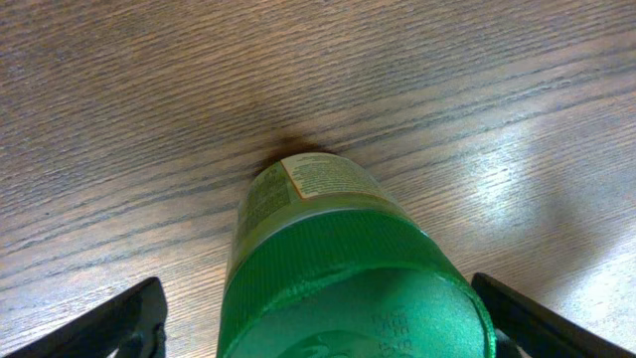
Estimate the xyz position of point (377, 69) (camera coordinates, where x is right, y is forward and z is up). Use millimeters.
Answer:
(24, 133, 46)

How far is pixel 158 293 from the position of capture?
8.7 centimetres

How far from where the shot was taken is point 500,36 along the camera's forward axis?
0.137m

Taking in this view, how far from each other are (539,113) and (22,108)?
0.712ft

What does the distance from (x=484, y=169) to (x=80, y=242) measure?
187 millimetres

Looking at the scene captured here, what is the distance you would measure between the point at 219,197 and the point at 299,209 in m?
0.067

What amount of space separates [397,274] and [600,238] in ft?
0.631

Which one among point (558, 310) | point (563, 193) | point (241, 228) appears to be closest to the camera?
point (241, 228)

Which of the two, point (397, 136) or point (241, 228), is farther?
point (397, 136)

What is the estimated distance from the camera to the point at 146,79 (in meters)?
0.121

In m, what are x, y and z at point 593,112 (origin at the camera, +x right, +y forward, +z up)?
(0.135, 0.156, 0.033)

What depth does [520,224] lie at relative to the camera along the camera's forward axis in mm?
172

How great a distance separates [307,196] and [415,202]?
8.3 centimetres

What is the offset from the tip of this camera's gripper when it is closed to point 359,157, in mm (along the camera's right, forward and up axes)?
(19, 50, 44)

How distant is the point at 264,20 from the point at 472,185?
0.396 feet

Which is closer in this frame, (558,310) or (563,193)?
(563,193)

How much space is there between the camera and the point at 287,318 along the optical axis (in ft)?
0.205

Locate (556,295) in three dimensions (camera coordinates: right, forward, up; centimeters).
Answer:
(14.5, 19.5, -7.1)

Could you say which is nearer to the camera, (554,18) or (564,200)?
(554,18)

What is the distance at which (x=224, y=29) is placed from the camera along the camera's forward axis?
0.394 feet

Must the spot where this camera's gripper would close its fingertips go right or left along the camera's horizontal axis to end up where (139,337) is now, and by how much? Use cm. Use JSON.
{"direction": "left", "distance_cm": 4.3}

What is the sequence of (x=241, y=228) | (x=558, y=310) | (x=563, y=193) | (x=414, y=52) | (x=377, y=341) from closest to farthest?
(x=377, y=341) < (x=241, y=228) < (x=414, y=52) < (x=563, y=193) < (x=558, y=310)

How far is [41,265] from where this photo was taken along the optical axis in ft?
0.453

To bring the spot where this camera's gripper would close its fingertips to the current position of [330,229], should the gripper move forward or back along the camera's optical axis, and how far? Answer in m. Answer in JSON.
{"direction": "back", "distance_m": 0.022}

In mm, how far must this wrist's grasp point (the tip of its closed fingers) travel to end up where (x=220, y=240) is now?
69

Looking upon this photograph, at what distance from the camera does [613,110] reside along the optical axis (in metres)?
0.158

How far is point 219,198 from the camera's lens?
141mm
